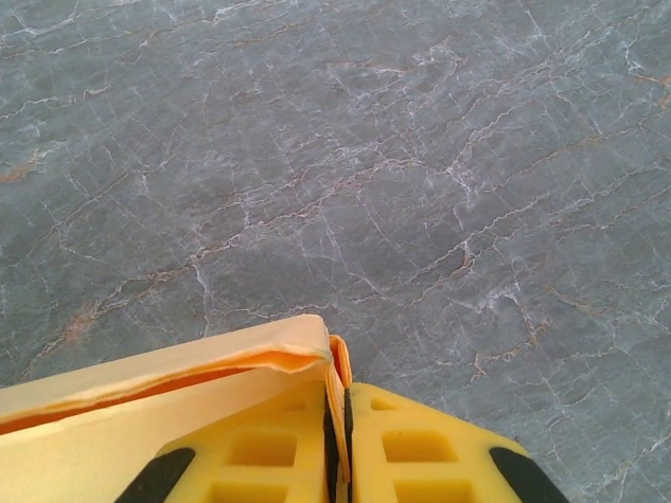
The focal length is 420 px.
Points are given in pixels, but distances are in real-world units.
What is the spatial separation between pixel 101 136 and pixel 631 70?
1.059 ft

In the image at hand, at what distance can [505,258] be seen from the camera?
21.2 cm

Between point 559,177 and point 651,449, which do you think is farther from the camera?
point 559,177

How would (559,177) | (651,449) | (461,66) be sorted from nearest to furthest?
(651,449) < (559,177) < (461,66)

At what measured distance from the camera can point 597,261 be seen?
0.212 m

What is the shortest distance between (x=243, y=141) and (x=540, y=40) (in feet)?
0.652

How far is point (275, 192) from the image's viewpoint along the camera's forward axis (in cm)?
22.5

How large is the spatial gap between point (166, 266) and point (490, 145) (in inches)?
7.43

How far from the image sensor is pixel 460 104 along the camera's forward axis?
24.4 cm

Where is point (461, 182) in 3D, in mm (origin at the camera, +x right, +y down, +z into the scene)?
(70, -38, 227)

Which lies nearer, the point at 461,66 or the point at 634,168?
the point at 634,168

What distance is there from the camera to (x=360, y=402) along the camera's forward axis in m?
0.079

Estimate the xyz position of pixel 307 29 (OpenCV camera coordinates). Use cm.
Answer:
(-1.8, -14.3, 26.4)

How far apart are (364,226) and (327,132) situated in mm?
61

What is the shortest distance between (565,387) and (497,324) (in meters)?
0.041

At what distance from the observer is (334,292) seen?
20.7 centimetres

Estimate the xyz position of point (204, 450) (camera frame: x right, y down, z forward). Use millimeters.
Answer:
(-20, 30, 63)

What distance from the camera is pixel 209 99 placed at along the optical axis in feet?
0.807

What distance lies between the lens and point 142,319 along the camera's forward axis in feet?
0.667

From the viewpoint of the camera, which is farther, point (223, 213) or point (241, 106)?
point (241, 106)

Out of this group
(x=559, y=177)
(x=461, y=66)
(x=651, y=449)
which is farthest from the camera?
(x=461, y=66)

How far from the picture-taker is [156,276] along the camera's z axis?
0.210m

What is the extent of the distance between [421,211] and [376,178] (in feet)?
0.100
